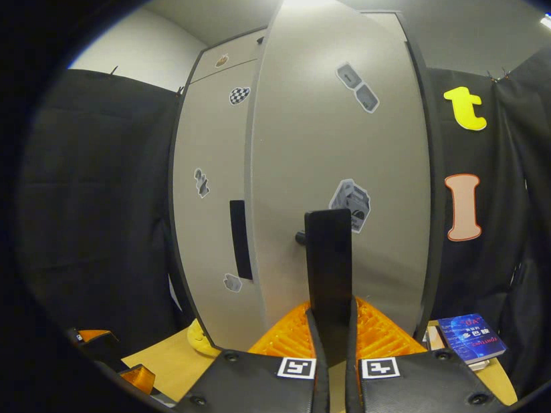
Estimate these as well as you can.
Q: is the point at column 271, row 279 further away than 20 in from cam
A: No.
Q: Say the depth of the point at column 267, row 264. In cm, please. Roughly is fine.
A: Roughly 18 cm.
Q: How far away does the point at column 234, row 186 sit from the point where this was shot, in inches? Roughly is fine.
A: Roughly 9 in.
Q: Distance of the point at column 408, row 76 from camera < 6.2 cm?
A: No.
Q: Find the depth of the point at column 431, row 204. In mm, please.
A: Roughly 144 mm.
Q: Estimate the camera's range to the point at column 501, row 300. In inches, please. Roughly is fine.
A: Roughly 14 in.
